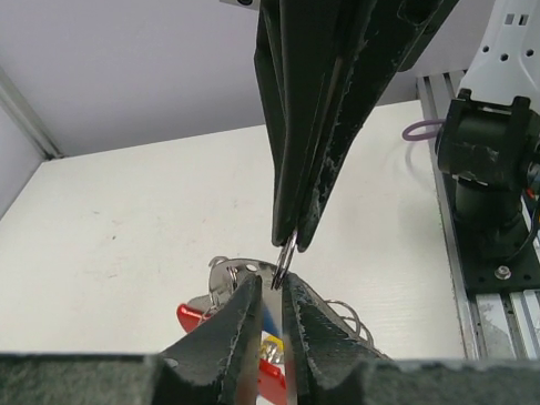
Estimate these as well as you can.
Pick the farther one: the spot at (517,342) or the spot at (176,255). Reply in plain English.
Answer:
Of the spot at (517,342) and the spot at (176,255), the more distant from the viewpoint is the spot at (176,255).
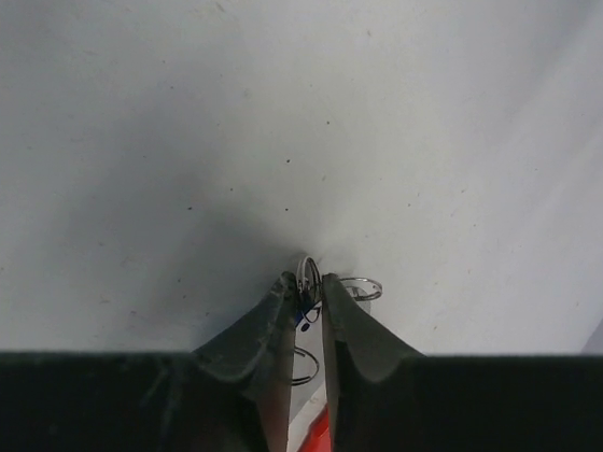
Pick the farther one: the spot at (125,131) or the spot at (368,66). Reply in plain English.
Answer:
Of the spot at (125,131) and the spot at (368,66), the more distant from the viewpoint is the spot at (368,66).
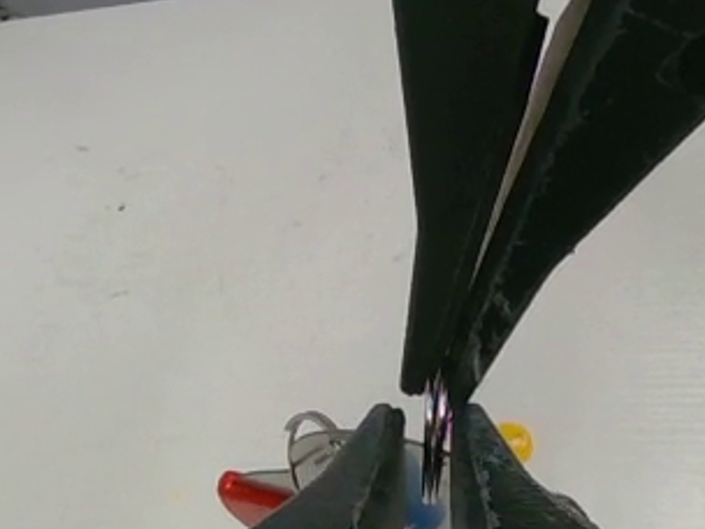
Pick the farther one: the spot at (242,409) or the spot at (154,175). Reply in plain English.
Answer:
Of the spot at (242,409) and the spot at (154,175), the more distant from the viewpoint is the spot at (154,175).
